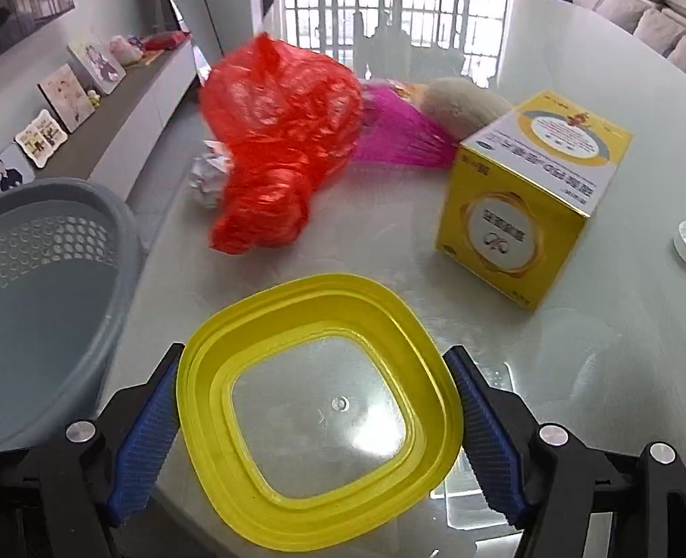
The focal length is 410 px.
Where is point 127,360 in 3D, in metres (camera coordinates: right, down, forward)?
(-0.098, 0.039, 0.169)

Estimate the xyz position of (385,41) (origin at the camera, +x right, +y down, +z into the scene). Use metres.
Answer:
(0.055, -0.285, 0.437)

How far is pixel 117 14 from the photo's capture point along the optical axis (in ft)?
4.283

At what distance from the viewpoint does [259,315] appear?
0.121 meters

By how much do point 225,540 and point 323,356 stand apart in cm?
8.7

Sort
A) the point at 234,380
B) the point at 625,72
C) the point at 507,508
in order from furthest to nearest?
the point at 625,72 → the point at 234,380 → the point at 507,508

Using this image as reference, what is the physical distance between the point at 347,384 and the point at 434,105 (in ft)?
0.564

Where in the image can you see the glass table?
(619, 97)

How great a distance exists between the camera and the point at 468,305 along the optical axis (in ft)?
0.634

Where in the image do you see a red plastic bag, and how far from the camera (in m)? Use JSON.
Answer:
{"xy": [284, 144], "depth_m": 0.197}

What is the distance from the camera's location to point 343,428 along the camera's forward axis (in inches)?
6.08

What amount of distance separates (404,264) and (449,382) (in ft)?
0.355

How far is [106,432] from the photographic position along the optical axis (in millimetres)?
74

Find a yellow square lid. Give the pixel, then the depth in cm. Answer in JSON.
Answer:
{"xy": [317, 412], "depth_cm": 15.9}

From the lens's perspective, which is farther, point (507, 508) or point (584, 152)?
point (584, 152)

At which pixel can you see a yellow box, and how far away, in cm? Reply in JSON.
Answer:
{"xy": [532, 197], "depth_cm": 15.2}

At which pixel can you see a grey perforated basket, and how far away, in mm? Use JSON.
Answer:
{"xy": [2, 311], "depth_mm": 315}

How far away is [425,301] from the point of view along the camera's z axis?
19.4 centimetres

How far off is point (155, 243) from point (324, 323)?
0.136 meters

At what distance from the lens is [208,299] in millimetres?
192

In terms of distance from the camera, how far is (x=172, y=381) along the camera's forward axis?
10.1 centimetres

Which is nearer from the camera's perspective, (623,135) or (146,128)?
(623,135)

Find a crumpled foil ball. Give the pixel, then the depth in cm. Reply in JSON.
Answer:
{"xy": [207, 184], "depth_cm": 21.1}
